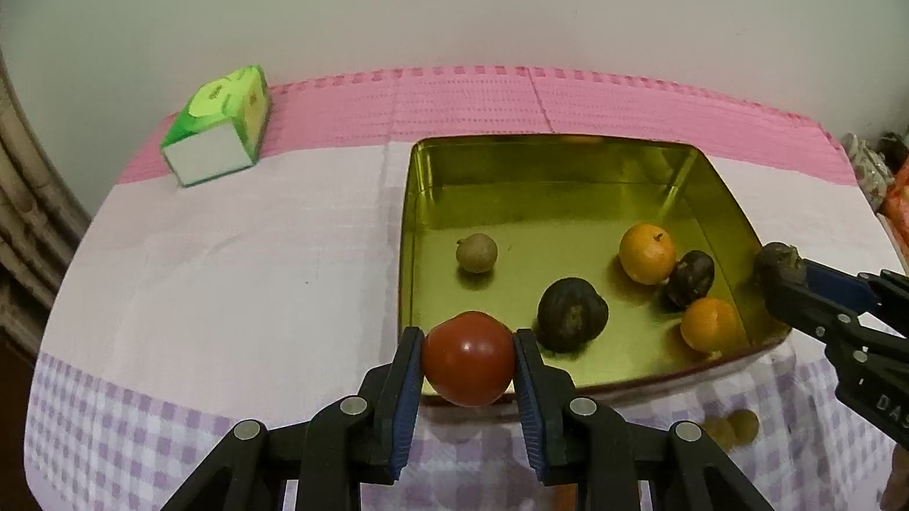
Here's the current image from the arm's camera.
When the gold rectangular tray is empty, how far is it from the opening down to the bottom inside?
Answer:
4.4 centimeters
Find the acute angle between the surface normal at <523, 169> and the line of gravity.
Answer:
90°
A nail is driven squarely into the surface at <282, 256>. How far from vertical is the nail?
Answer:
0°
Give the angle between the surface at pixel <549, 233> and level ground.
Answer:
0°
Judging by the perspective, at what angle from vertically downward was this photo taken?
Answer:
35°
